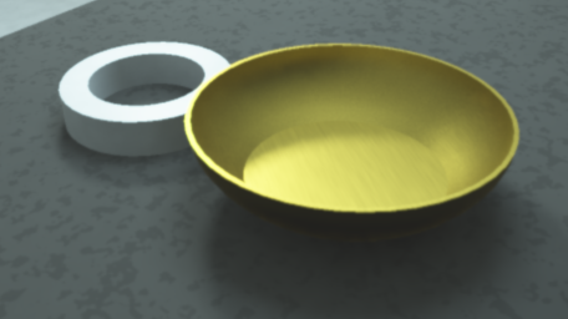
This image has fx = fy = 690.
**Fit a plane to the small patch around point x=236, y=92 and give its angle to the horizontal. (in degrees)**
61°

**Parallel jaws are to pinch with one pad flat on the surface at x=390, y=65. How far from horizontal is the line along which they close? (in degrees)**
20°

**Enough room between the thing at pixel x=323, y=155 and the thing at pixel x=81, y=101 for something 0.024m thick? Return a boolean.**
False

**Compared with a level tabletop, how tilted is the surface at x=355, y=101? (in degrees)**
43°

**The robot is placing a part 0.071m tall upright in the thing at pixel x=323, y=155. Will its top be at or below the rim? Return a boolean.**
False

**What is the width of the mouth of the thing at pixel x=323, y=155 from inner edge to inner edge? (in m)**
0.163m

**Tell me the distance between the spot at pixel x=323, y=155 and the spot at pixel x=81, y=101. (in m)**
0.150m

